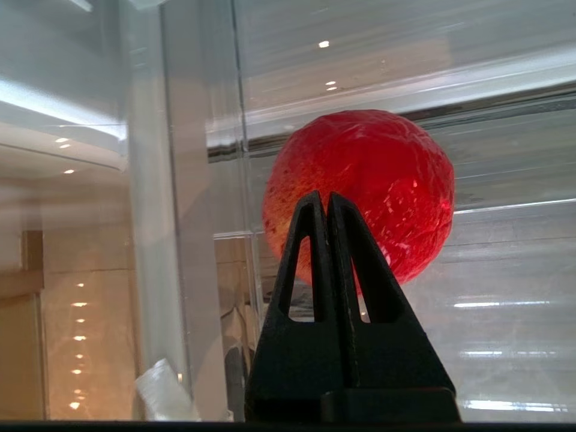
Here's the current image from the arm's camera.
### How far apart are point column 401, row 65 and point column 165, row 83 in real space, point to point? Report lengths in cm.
13.1 cm

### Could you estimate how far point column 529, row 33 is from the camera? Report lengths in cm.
20.2 cm

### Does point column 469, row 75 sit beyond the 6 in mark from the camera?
yes

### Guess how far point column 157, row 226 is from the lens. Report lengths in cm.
18.9 cm

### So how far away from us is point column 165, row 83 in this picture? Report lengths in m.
0.195 m

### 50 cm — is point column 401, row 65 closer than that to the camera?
yes

